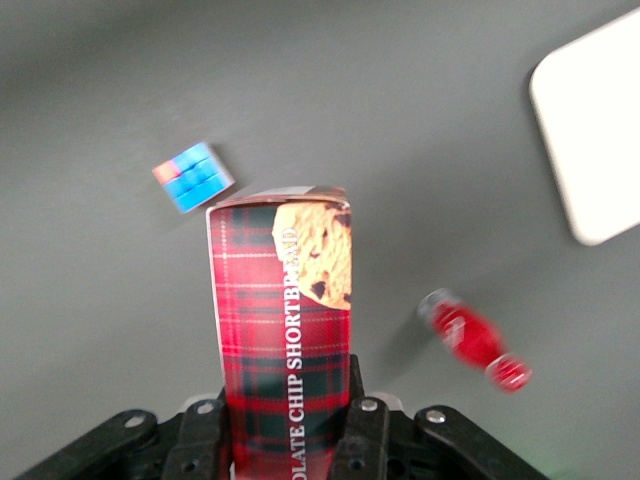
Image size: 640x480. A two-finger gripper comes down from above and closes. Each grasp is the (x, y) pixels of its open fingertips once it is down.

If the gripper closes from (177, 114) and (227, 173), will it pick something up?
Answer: No

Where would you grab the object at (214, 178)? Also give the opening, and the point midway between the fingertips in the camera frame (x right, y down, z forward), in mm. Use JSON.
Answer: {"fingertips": [[168, 194], [229, 158]], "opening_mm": 83, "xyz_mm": [-144, -80, 449]}

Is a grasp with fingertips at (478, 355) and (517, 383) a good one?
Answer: Yes

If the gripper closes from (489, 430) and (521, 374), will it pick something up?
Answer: No

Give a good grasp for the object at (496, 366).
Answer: [[486, 397], [519, 338]]

